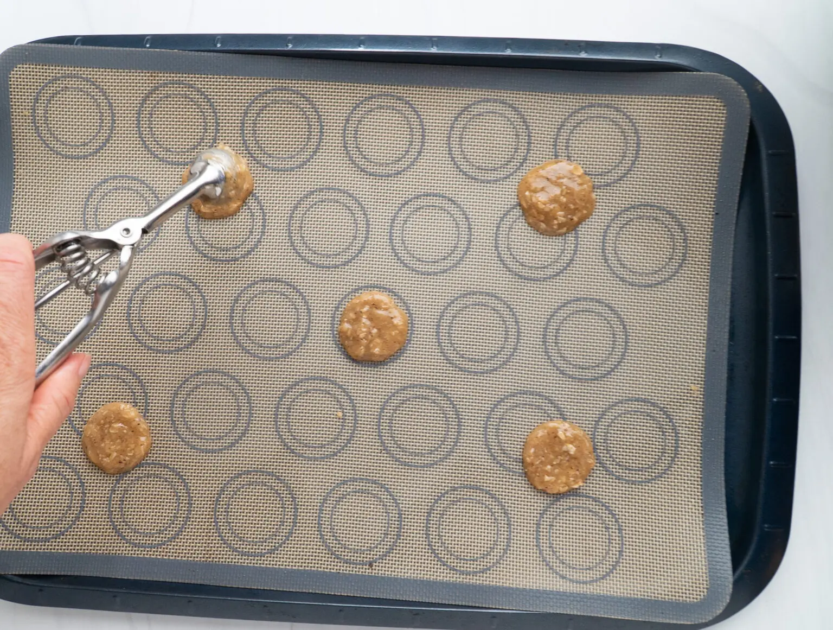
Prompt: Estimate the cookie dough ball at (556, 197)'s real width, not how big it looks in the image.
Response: About 0.041 m, judging by the image.

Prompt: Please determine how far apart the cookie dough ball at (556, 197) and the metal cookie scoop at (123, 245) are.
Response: About 0.231 m, straight-line.

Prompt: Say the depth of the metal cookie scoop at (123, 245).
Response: Approximately 0.468 m.

